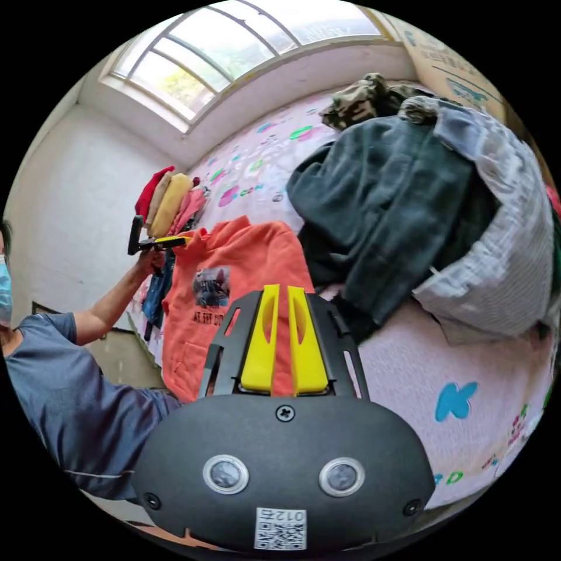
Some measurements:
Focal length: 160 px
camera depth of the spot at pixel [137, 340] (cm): 189.7
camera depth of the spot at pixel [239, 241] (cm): 51.8
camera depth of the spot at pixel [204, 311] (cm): 60.1
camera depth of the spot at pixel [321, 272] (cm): 40.5
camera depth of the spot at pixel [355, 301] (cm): 32.8
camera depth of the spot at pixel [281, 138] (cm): 81.1
